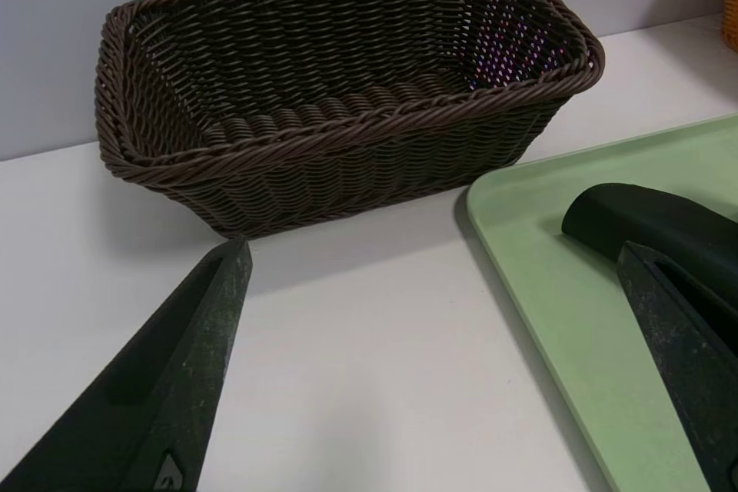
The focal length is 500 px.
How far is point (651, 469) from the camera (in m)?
0.242
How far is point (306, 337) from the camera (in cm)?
30.1
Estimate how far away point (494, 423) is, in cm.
26.3
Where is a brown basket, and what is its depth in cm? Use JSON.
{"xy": [307, 105], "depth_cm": 43.4}
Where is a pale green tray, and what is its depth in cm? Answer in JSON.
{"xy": [697, 161], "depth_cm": 37.6}
